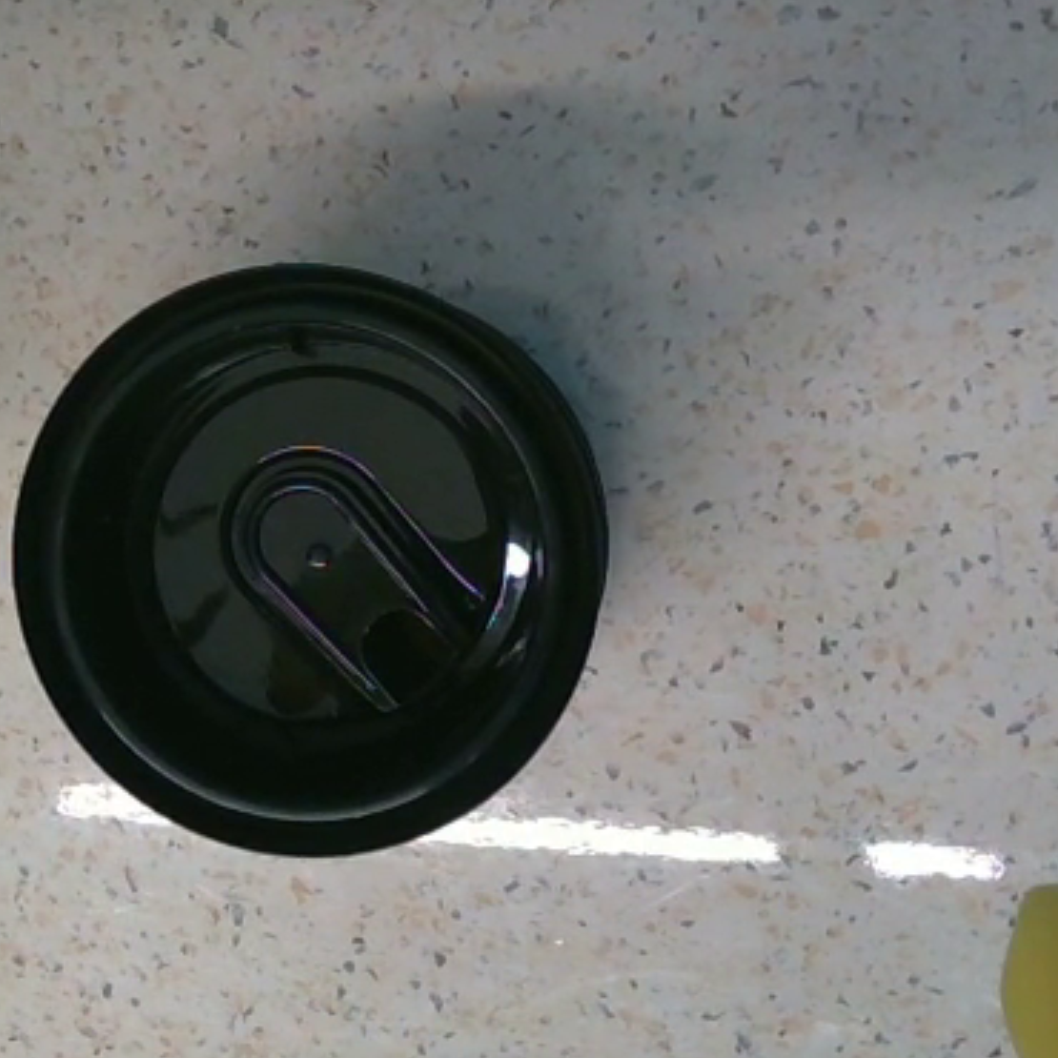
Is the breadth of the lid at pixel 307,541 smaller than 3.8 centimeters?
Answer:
No.
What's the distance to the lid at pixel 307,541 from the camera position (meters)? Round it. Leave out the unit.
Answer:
0.19
